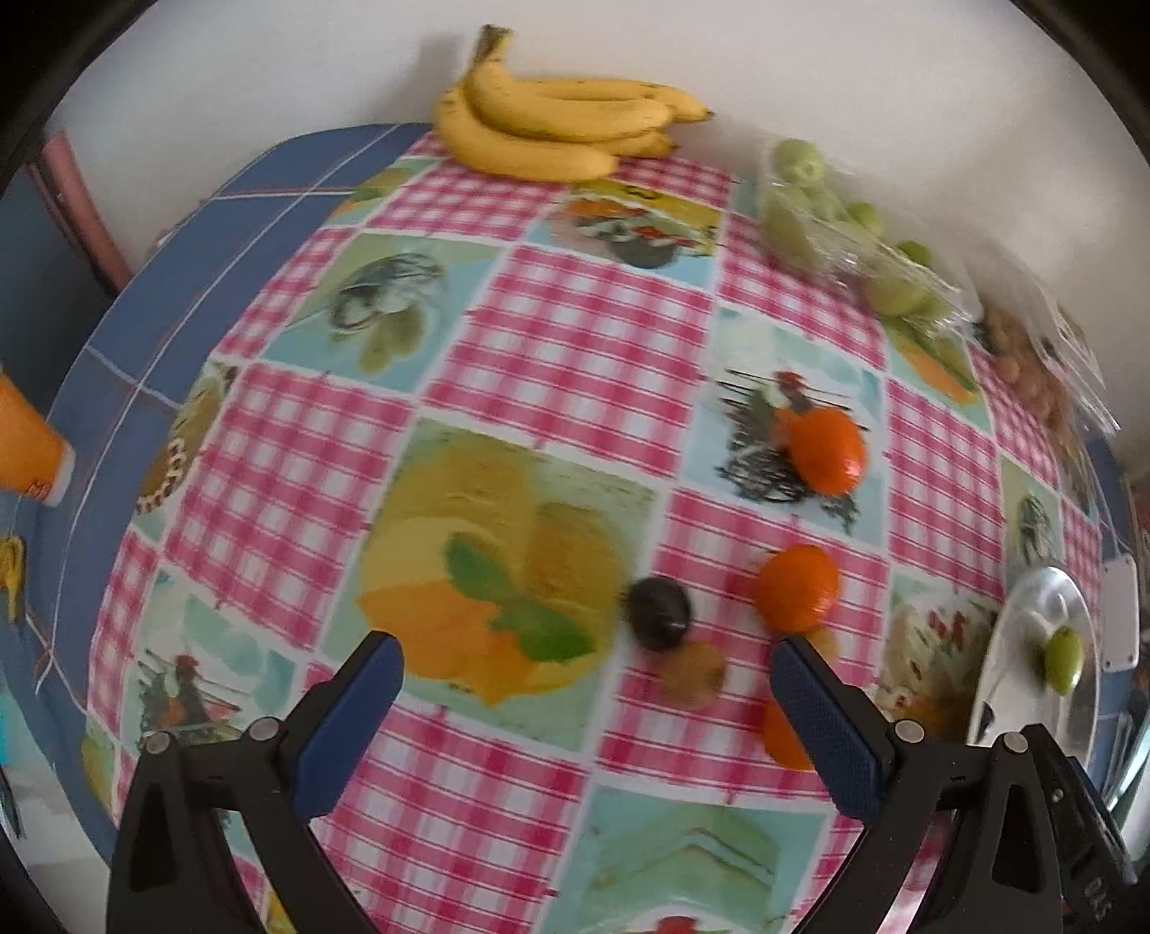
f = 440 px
1. To set a cup down right next to the green apple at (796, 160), which side of the image should it go on, right or left?
A: left
B: right
B
2. In a depth map coloured red for near and blue for far, would the green apple be redder than the dark fruit at (656, 604)?
A: no
B: yes
A
3. Of the green apple and the dark fruit at (656, 604), is the dark fruit at (656, 604) the one that isn't nearer the camera?
A: no
B: yes
A
